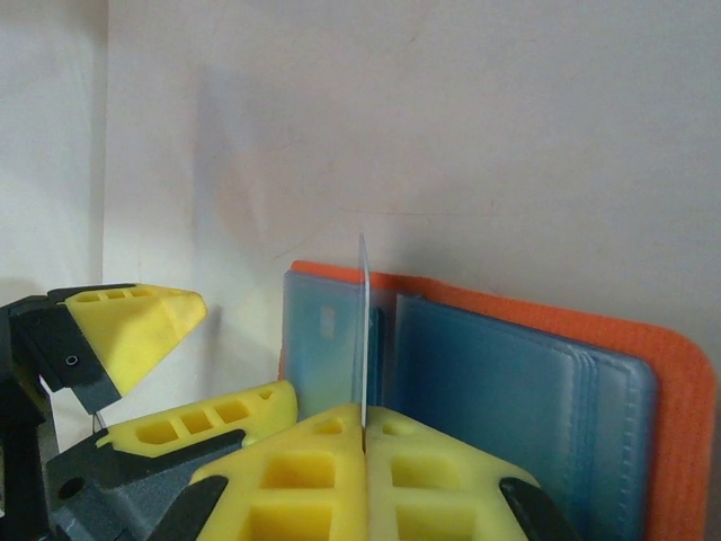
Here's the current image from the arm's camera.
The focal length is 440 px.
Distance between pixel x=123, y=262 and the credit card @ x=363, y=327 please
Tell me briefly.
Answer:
Approximately 41.1 cm.
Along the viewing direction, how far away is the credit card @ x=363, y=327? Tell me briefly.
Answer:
That's 12.2 cm.
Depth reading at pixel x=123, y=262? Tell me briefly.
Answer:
Roughly 45.2 cm.
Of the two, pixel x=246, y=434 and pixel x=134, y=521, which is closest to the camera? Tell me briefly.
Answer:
It's pixel x=134, y=521.
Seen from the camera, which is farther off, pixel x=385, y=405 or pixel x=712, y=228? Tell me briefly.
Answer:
Probably pixel x=385, y=405.
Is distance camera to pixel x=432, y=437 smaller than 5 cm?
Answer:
no
